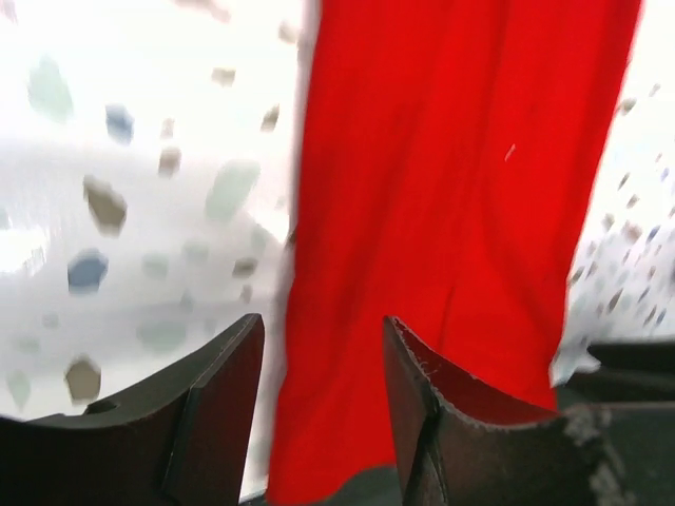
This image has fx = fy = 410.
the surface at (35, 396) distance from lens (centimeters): 15
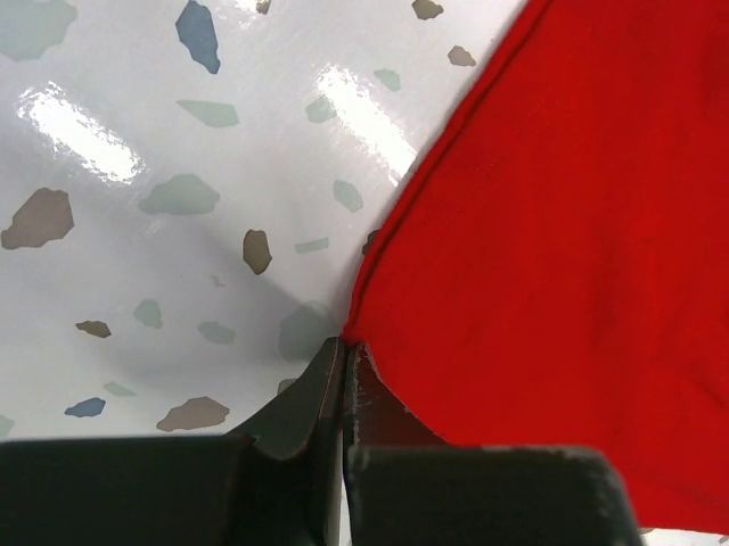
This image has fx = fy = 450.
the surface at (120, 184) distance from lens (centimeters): 12
